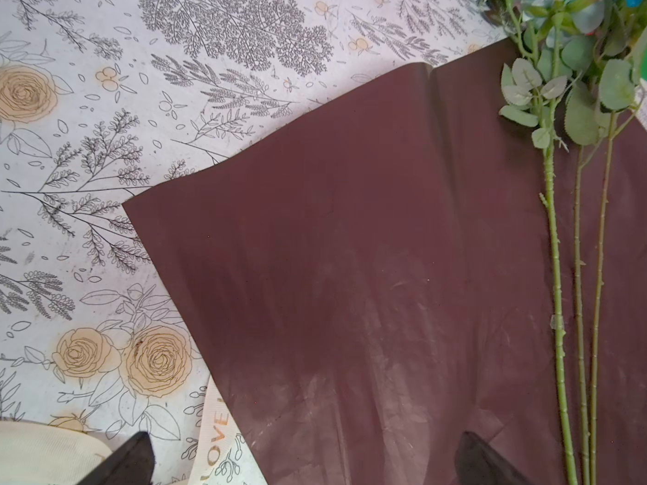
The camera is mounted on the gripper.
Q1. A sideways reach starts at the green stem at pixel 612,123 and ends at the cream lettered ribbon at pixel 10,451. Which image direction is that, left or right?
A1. left

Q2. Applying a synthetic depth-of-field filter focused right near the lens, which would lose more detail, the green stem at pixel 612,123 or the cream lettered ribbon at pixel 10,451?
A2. the green stem

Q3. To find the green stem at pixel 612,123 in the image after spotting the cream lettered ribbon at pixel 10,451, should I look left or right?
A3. right

